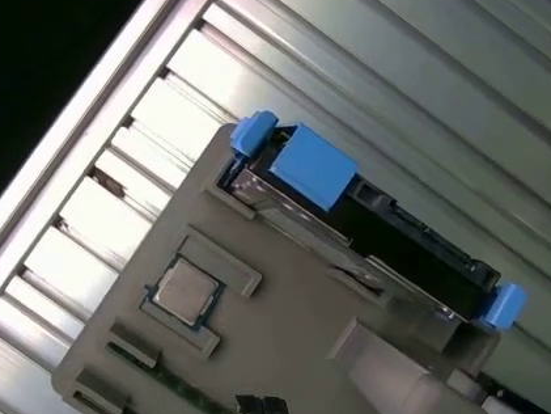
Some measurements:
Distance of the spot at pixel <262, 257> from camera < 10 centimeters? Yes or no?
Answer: no
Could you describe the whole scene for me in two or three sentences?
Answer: A grey plate with shaped holders lies at an angle on a pale, ridged metal surface. It carries a square processor-like chip, a green strip that looks like a circuit board, and a long black part with bright blue pieces. The top left corner of the view is completely dark.
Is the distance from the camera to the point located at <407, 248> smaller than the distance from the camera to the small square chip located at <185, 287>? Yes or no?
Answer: yes
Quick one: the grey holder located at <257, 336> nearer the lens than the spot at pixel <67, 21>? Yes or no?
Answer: yes
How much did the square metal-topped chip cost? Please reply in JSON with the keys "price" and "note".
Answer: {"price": null, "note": "The photo can't show what the chip cost, so I can't tell."}
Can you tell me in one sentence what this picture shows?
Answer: A grey tray holding computer parts, including a square metal-topped chip and a black component with blue ends, sits on a ridged metallic surface.
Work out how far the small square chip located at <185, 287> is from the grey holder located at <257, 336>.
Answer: 5.7 centimeters
